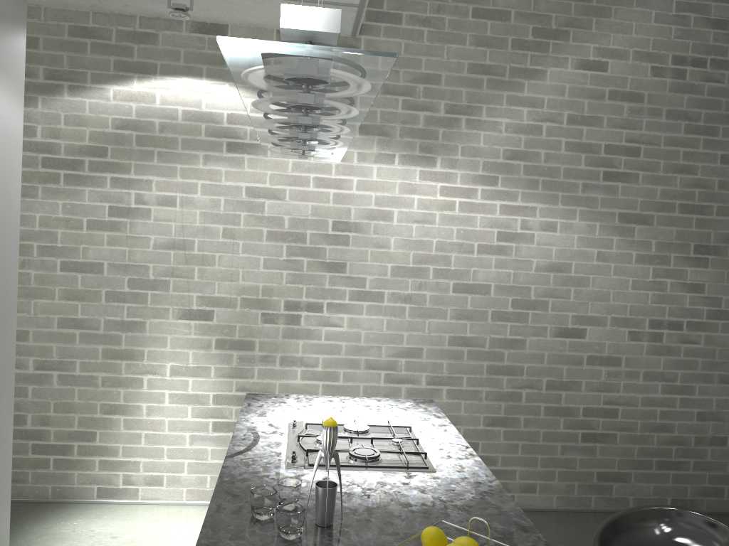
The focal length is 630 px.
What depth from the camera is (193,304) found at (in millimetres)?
3920

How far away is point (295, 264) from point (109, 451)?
1640mm

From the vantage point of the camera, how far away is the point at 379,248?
4.02 metres

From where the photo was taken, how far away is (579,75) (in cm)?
409

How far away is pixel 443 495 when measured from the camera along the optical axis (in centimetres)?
192

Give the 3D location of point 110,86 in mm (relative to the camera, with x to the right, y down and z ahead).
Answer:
(-1524, -1122, 3792)

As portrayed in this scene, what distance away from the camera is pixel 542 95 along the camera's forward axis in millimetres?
4069

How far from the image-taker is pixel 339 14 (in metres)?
1.05

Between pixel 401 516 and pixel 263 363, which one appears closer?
pixel 401 516

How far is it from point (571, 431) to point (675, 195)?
5.65ft

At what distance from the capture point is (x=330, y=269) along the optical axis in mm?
3994

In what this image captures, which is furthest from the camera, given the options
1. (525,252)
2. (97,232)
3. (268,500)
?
(525,252)

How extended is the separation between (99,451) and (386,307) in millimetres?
1995

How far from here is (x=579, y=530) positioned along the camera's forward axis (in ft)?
13.0

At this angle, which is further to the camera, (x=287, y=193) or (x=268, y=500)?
(x=287, y=193)

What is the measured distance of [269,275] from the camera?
13.0 feet

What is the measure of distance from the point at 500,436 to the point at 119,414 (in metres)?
2.44

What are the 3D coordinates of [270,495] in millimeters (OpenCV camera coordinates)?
(-249, 593, 1676)

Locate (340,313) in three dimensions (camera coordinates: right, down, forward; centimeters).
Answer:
(-15, 26, 402)

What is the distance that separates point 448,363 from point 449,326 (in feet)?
0.80

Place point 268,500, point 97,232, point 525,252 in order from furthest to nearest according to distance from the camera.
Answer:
point 525,252
point 97,232
point 268,500

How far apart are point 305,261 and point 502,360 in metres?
1.44
